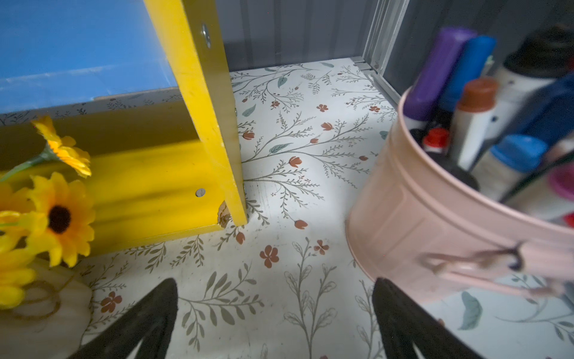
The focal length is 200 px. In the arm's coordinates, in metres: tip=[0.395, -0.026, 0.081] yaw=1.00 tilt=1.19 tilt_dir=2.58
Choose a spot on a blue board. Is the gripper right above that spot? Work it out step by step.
Blue board: at (82, 50)
Where the gripper would land: (280, 317)
Error right in the picture: about -0.081 m
Error up in the picture: about 0.065 m
Picture right, in the arm's axes = (cos(yaw), sin(yaw)) = (cos(1.00), sin(1.00)) = (0.540, 0.841)
Picture up, in the arm's axes = (-sin(yaw), cos(yaw)) = (-0.841, 0.540)
Move = error right * picture right + error up * picture up = -0.081 * (0.540, 0.841) + 0.065 * (-0.841, 0.540) = (-0.098, -0.033) m
New position = tip + move = (0.395, -0.026) + (-0.098, -0.033) = (0.297, -0.059) m
Length of the move = sqrt((-0.098)^2 + (-0.033)^2) = 0.103 m
Lined up (within 0.02 m)? 0.103 >= 0.02, so no
